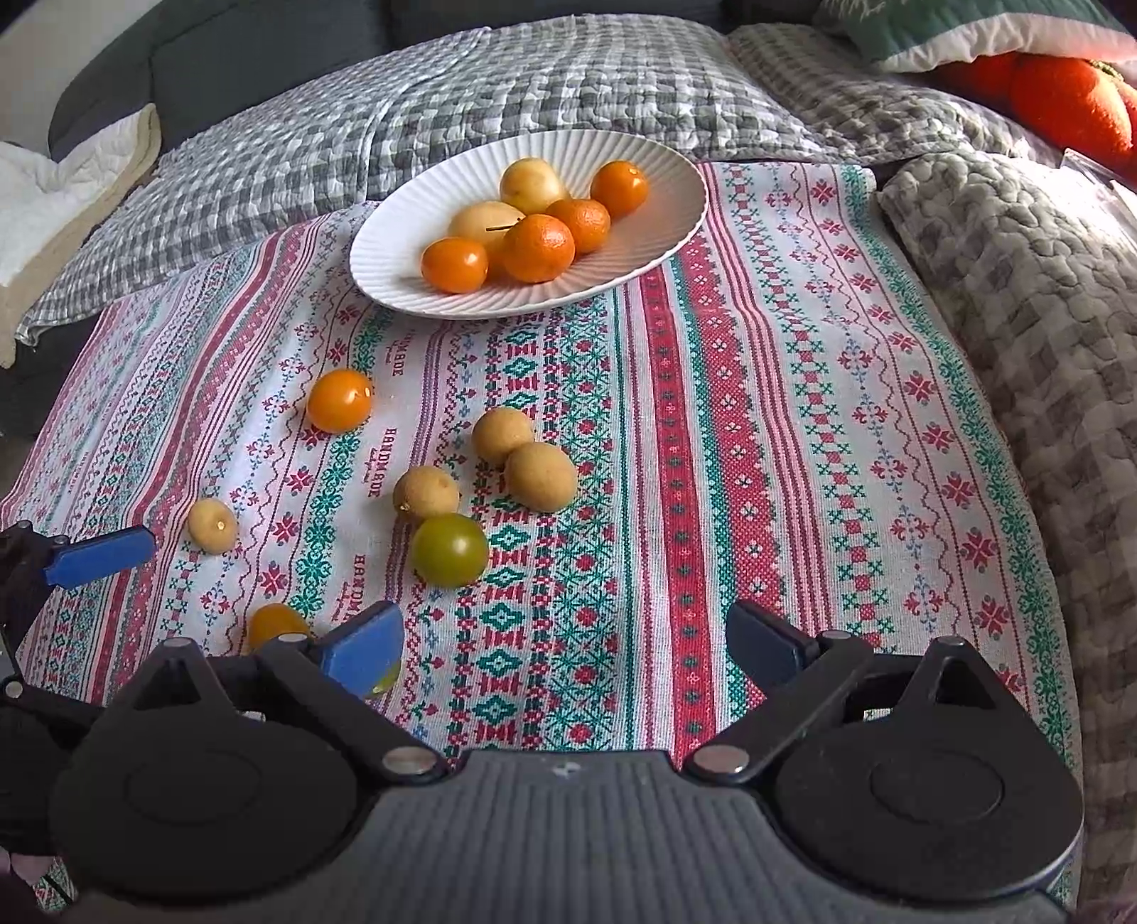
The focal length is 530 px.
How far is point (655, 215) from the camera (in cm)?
26.6
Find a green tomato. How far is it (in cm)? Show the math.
Position in the image: (449, 549)
Edge pixels: (408, 550), (488, 550)
Size in pixels = 488 − 408 = 80 px
Physical size ≈ 3.0 cm
Distance = focal length × physical size / size in pixels = 530 × 3.0 / 80 = 19.9 cm
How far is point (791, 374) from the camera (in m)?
0.222
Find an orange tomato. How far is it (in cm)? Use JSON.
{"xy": [339, 401], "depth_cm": 24.1}
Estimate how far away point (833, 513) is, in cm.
18.5
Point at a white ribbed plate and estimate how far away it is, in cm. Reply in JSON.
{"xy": [399, 262], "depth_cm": 28.1}
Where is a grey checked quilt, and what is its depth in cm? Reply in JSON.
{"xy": [497, 77], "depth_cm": 37.9}
